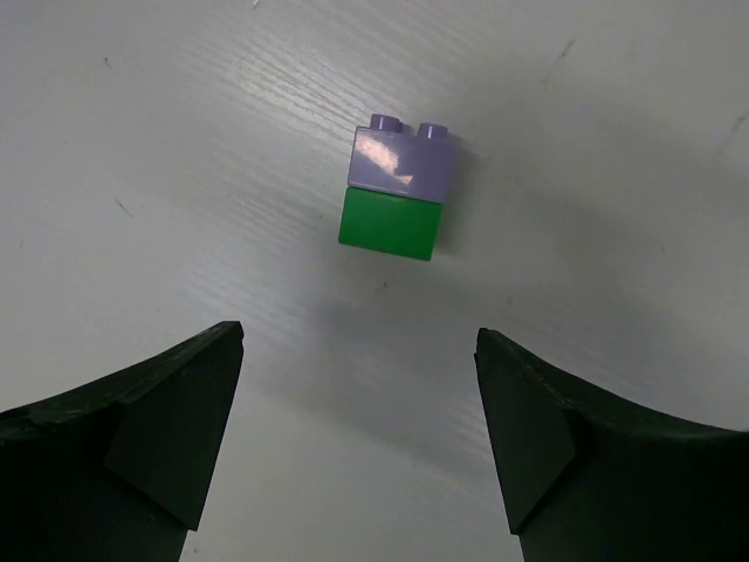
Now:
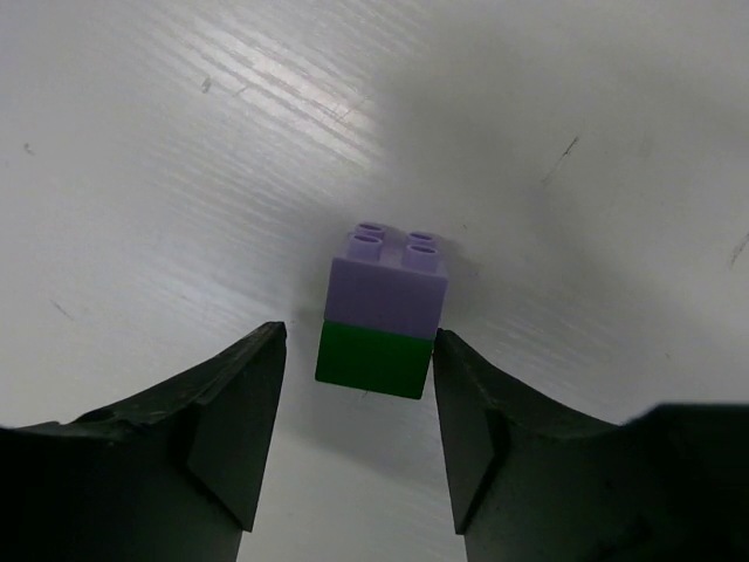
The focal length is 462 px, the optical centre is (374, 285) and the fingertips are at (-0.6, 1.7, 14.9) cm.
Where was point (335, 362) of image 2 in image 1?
[355, 225]
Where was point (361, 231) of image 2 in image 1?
[381, 114]
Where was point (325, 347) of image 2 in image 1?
[348, 215]
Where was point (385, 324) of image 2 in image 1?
[399, 186]
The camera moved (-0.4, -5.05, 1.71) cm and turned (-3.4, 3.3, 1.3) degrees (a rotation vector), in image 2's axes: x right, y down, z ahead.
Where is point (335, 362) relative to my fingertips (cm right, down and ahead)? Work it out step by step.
Match in image 1: (355, 225)
Lens distortion: small
Without the rotation = (355, 225) rotated by (3.4, -3.3, -1.3) degrees = (326, 197)
Shift in y = 197 - 362 = -165 px
Pixels from centre = 197 - 285 = -88 px
Depth = (focal length * move down - pixels from centre * move ahead) / shift = (462 * (-5.05) - (-88) * 1.71) / (-165) = (-2333.1 - (-150.48)) / (-165) = -2182.62 / (-165) = 13.2 cm
Right of the camera = (x - centre x) * depth / focal length = (335 - 374) * 13.2 / 462 = -1.1 cm
Down from the camera = (y - centre y) * depth / focal length = (362 - 285) * 13.2 / 462 = 2.2 cm
Offset = (right, down, depth) - fingertips = (-1.1, 2.2, 13.2) - (-0.6, 1.7, 14.9) = (-0.5, 0.5, -1.7) cm
Would closing now pinch that exact spot? maybe
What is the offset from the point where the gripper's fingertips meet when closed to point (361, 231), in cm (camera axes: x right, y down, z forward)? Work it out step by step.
Match in image 1: (381, 114)
Lens distortion: small
Without the rotation = (381, 114) rotated by (3.4, -3.3, -1.3) degrees = (350, 82)
Shift in y = 82 - 231 = -149 px
Pixels from centre = 82 - 285 = -203 px
Depth = (focal length * move down - pixels from centre * move ahead) / shift = (462 * (-5.05) - (-203) * 1.71) / (-149) = (-2333.1 - (-347.13)) / (-149) = -1985.97 / (-149) = 13.3 cm
Right of the camera = (x - centre x) * depth / focal length = (361 - 374) * 13.3 / 462 = -0.4 cm
Down from the camera = (y - centre y) * depth / focal length = (231 - 285) * 13.3 / 462 = -1.6 cm
Offset = (right, down, depth) - fingertips = (-0.4, -1.6, 13.3) - (-0.6, 1.7, 14.9) = (0.2, -3.3, -1.6) cm
Would closing now pinch that exact spot? no
